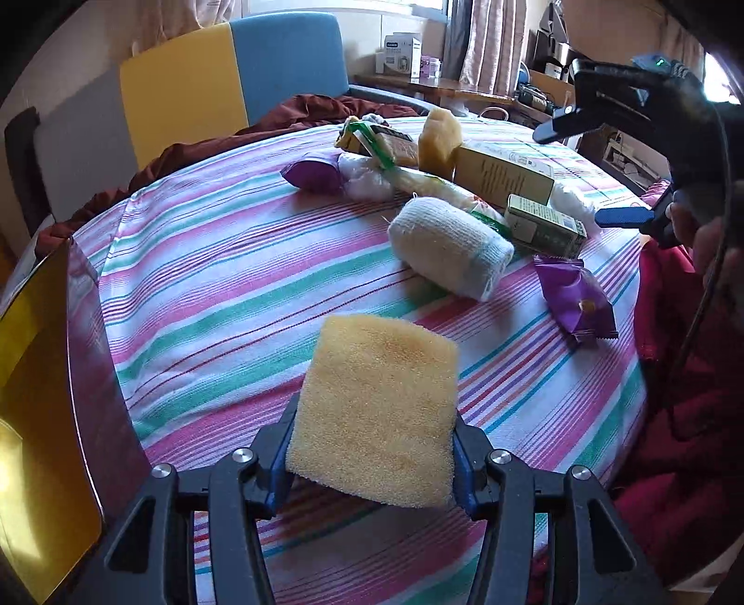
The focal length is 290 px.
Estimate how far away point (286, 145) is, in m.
0.330
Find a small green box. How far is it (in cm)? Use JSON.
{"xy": [544, 226], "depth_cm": 18.3}
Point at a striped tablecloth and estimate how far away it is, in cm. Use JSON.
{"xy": [223, 289], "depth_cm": 16.9}
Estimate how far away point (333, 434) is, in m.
0.085
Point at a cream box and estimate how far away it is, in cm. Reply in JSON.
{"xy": [502, 175], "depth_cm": 21.9}
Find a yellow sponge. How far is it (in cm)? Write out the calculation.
Pixel: (377, 410)
Endpoints: (300, 392), (454, 424)
Apparent size = √((454 − 300)² + (424 − 392)²) = 157 px
Physical size ≈ 5.4 cm
Distance from the camera = focal length × physical size / apparent size = 290 × 5.4 / 157 = 10.0 cm
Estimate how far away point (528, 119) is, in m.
1.191
